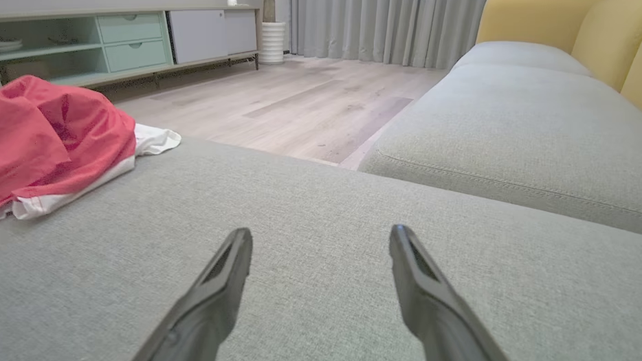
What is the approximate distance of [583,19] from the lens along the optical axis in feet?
6.955

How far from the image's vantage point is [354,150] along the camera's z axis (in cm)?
150.9

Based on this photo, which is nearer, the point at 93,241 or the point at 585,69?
the point at 93,241

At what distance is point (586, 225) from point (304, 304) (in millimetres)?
295

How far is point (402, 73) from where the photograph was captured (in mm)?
3103

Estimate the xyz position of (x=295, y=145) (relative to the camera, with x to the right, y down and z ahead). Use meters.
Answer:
(-0.113, -0.155, 1.536)

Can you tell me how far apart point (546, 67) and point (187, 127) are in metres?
1.600

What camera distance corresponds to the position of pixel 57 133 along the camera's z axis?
35.0 cm

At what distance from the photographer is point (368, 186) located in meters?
0.370

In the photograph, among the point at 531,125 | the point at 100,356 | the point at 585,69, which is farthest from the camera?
the point at 585,69

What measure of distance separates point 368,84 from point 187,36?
133.2 cm

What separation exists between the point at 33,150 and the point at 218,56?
255.1 centimetres

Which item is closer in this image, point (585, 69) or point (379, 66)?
point (585, 69)

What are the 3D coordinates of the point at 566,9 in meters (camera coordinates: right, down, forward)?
(1.519, -1.054, 2.154)

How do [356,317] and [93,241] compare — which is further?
[93,241]

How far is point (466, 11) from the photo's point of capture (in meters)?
3.183

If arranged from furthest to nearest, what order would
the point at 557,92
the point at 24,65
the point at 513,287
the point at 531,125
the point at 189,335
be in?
1. the point at 24,65
2. the point at 557,92
3. the point at 531,125
4. the point at 513,287
5. the point at 189,335

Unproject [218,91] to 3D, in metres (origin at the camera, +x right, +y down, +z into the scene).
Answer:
(-0.702, -0.611, 2.374)

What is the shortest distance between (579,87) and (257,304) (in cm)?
116.2

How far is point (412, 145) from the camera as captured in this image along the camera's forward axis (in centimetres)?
58.0

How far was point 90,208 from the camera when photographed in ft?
0.995

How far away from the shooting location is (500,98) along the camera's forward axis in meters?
0.790

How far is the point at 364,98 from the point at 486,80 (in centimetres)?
132.9
